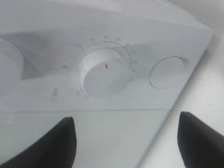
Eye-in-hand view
On the wrist cam picture, the round button at pixel (168, 72) is away from where the fingers aim, vertically, by 1 centimetre up.
The round button at pixel (168, 72) sits 19 centimetres from the camera.
To reach the round button at pixel (168, 72), the hand has to go right.
